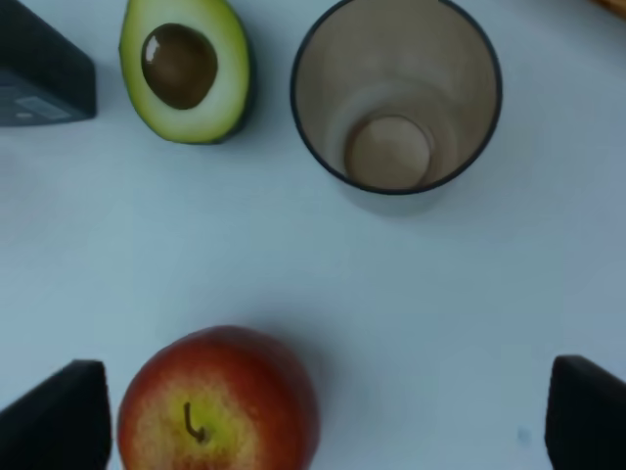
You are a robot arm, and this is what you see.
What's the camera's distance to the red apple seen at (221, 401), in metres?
0.220 m

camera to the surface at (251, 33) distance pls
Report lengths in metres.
0.309 m

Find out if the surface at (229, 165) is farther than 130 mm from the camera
Yes

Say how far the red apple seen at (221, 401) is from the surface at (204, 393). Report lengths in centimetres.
0.7 cm

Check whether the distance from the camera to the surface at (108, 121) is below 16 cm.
No

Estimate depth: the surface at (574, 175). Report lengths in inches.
11.5 in

